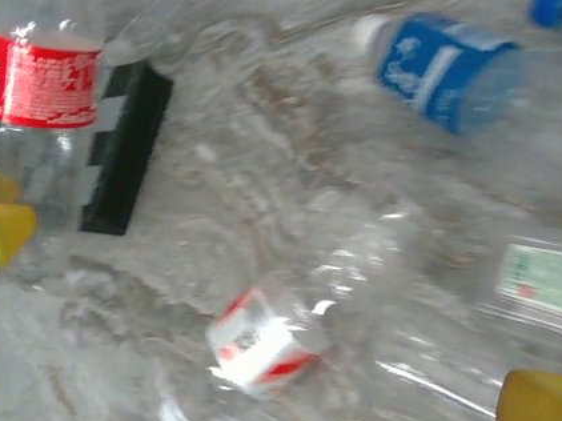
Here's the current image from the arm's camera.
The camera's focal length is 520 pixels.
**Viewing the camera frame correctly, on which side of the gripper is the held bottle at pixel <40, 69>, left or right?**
left

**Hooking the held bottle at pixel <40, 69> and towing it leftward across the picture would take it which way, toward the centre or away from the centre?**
away from the centre

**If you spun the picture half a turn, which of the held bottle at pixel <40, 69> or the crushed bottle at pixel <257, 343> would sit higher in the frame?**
the crushed bottle

